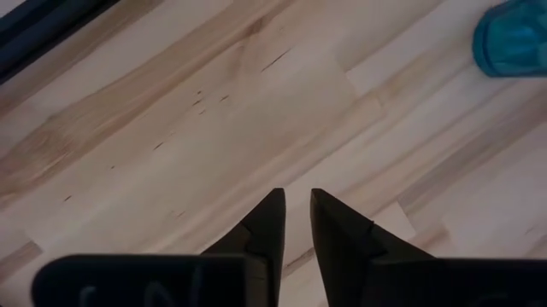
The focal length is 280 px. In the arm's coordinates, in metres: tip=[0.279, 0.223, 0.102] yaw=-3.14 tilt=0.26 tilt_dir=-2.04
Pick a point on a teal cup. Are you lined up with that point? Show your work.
Teal cup: pixel (513, 38)
Spot straight below the gripper: (271, 163)
Gap right in the image ≈ 0.182 m
Gap up in the image ≈ 0.096 m
Image right, in the arm's axes = (cos(yaw), sin(yaw)) = (cos(-3.14), sin(-3.14)) = (-1.000, -0.002)
Image up, in the arm's axes = (-sin(yaw), cos(yaw)) = (0.002, -1.000)
Move = gap right × image right + gap up × image up = 0.182 × (-1.000, -0.002) + 0.096 × (0.002, -1.000) = (-0.182, -0.096) m
Goal = tip + move = (0.279, 0.223) + (-0.182, -0.096) = (0.097, 0.127) m
Distance to move = √((-0.182)² + (-0.096)²) = 0.206 m
Lined up (within 0.02 m)? 0.206 ≥ 0.02, so no
